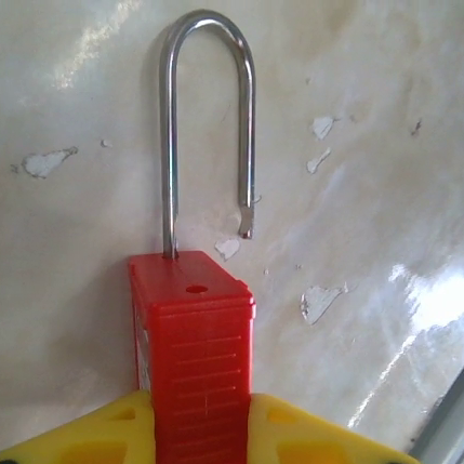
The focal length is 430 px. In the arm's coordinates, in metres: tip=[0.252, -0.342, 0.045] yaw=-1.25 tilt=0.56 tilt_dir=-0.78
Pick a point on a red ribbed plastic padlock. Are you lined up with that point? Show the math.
Red ribbed plastic padlock: at (196, 380)
Where the gripper would land: (200, 418)
Gap right in the picture ≈ -0.006 m
Gap up in the picture ≈ 0.015 m
Picture right, in the arm's axes = (cos(yaw), sin(yaw)) = (cos(-1.25), sin(-1.25)) = (0.315, -0.949)
Picture up, in the arm's axes = (-sin(yaw), cos(yaw)) = (0.949, 0.315)
Move = gap right · picture right + gap up · picture up = -0.006 · (0.315, -0.949) + 0.015 · (0.949, 0.315) = (0.012, 0.010) m
Goal = tip + move = (0.252, -0.342) + (0.012, 0.010) = (0.264, -0.332) m
Length of the move = √(0.012² + 0.010²) = 0.016 m
Lined up (within 0.02 m)? 0.016 < 0.02, so yes
